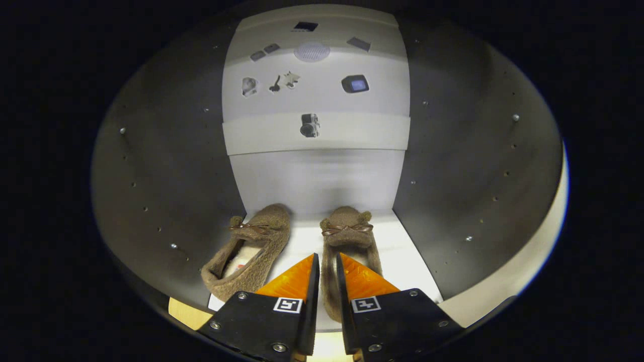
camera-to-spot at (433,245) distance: 20.2cm
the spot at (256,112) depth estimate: 24.2cm
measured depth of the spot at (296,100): 23.9cm
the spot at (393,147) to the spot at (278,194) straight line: 25.2cm
